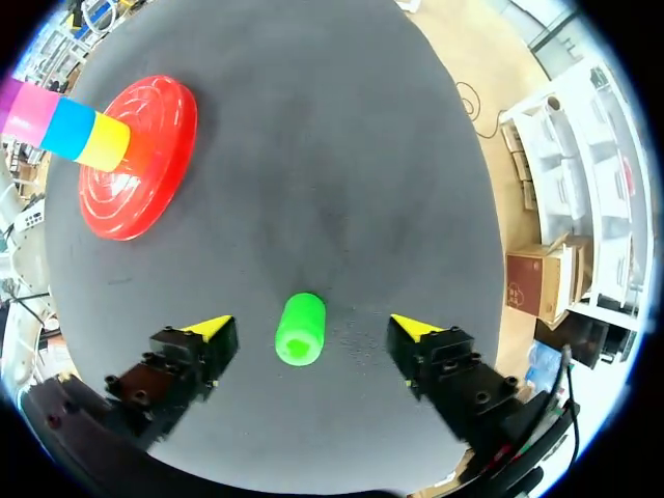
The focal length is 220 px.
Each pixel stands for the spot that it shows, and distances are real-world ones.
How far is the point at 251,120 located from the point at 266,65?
0.06 metres

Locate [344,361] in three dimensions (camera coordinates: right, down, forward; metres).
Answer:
(0.019, 0.093, 0.153)

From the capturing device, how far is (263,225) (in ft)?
0.49

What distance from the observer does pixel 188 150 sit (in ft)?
0.48

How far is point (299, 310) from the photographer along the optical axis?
12.5 cm

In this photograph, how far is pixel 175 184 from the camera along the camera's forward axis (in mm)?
146

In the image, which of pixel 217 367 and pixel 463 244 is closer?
pixel 217 367

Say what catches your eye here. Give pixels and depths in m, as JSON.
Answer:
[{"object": "green cylinder", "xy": [300, 328], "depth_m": 0.102}]

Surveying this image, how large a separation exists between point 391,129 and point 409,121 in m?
0.02

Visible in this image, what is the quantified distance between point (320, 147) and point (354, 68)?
0.09 m

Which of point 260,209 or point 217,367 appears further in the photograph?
point 260,209

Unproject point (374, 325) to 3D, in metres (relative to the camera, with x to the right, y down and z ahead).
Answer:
(0.040, 0.062, 0.151)

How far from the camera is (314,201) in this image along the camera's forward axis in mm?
149

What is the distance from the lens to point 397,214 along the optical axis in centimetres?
14.7

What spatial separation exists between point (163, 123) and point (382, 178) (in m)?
0.18

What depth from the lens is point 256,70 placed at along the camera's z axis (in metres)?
0.14

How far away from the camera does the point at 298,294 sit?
15.2 centimetres
